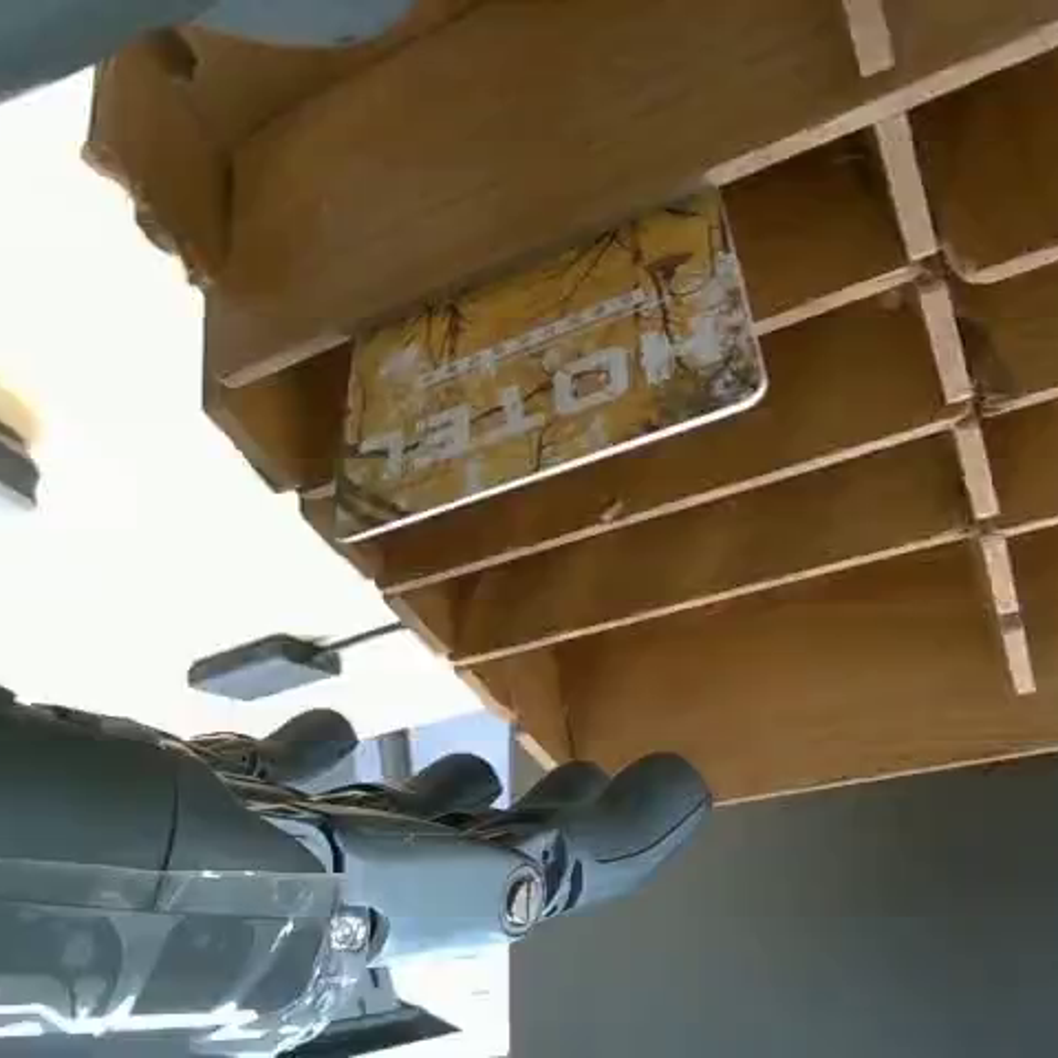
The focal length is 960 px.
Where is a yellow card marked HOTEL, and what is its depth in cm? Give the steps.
Location: (554, 364)
Endpoints: (343, 428), (743, 291)
Size in the image = √((743 − 343)² + (428 − 291)²) = 423 px
True size ≈ 5.4 cm
Distance = focal length × true size ÷ size in the image = 960 × 5.4 ÷ 423 = 12.3 cm
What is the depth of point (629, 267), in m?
0.119
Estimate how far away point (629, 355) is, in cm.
11.0
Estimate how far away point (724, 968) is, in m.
0.280
